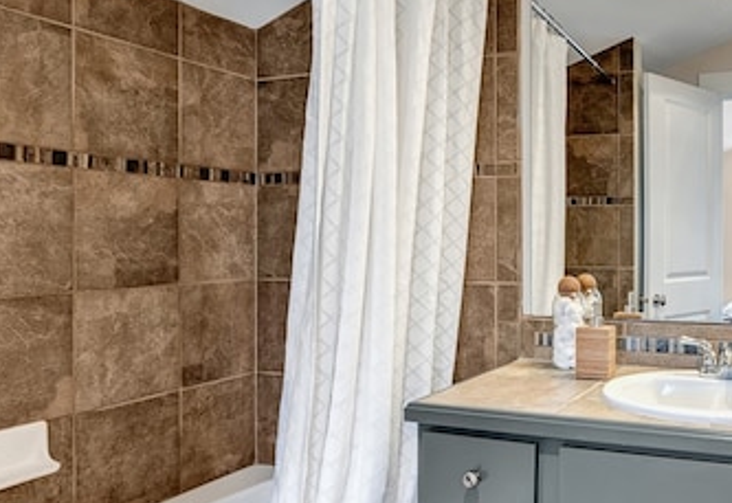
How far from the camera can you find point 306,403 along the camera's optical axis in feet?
5.51

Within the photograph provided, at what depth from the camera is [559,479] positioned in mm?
1372

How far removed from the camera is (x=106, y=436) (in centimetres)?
212

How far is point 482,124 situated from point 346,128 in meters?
0.64

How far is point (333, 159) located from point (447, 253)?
1.70 feet

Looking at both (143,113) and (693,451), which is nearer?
(693,451)

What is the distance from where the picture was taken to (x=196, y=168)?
2.39 metres

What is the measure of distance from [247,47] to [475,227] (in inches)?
39.8

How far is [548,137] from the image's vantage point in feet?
6.85

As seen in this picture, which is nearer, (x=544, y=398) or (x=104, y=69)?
(x=544, y=398)

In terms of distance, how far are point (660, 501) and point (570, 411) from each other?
0.24 meters

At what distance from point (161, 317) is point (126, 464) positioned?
0.42 metres

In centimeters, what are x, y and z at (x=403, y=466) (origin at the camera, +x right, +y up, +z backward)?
(10, -54, -186)

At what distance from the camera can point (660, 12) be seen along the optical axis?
1.92 meters

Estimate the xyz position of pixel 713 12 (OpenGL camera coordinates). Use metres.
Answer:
(0.90, 0.62, -1.84)

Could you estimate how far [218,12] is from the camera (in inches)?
96.4

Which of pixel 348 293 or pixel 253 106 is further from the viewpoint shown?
pixel 253 106

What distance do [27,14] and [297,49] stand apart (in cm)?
85

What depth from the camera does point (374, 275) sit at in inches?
68.0

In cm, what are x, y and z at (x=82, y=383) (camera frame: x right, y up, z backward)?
(-72, -35, -206)

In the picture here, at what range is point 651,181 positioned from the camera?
1.93 metres

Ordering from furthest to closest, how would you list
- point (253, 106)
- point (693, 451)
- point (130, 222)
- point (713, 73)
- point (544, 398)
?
point (253, 106)
point (130, 222)
point (713, 73)
point (544, 398)
point (693, 451)

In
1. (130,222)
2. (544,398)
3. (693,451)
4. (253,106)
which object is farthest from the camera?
(253,106)
